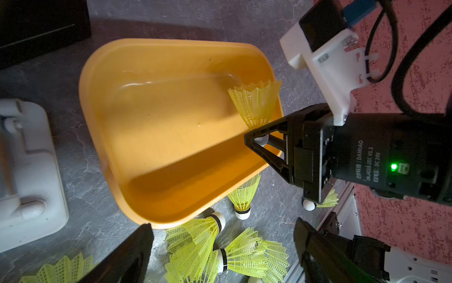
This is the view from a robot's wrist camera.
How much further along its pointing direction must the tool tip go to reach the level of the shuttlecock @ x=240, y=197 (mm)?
108mm
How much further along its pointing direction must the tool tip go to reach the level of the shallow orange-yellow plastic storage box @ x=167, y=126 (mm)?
134mm
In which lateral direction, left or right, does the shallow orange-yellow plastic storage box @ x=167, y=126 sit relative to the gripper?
Left
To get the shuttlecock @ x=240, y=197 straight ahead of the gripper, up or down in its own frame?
Down
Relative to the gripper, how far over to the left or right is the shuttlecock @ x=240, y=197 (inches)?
Right 1.0in
